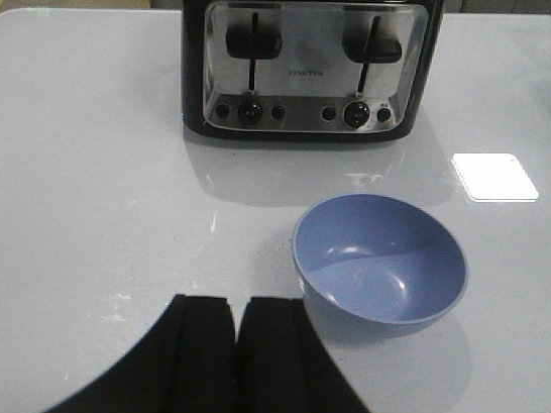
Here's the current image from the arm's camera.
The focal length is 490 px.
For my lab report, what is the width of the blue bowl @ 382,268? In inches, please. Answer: 5.2in
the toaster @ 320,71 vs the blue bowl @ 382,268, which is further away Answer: The toaster
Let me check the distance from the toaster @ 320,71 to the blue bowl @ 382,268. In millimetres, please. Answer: 210mm
